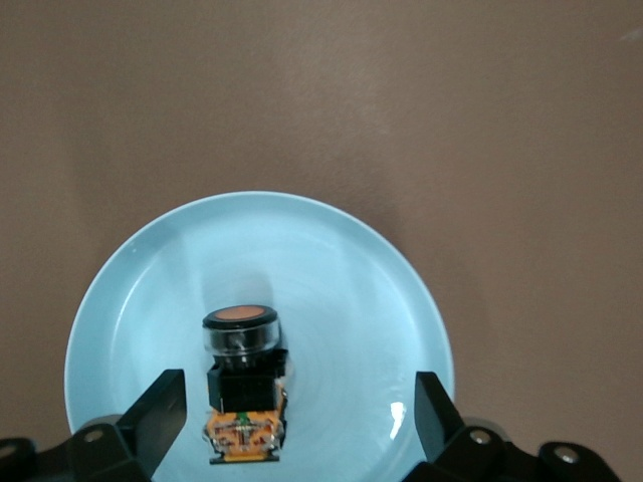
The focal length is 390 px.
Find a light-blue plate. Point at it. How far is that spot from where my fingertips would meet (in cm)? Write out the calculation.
Where the fingertips would meet: pixel (300, 392), depth ≈ 16.4 cm
Light-blue plate: pixel (363, 325), depth ≈ 20.1 cm
Ahead = object depth − fingertip depth = 20.1 − 16.4 = 3.7 cm
Right of the fingertips ≈ 3.0 cm
Down from the fingertips ≈ -2.1 cm
Distance = √(ahead² + right² + down²) = √(3.7² + 3.0² + (-2.1)²) = 5.2 cm
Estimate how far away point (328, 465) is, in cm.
20.3
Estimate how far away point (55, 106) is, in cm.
20.3
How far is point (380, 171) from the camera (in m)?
0.203
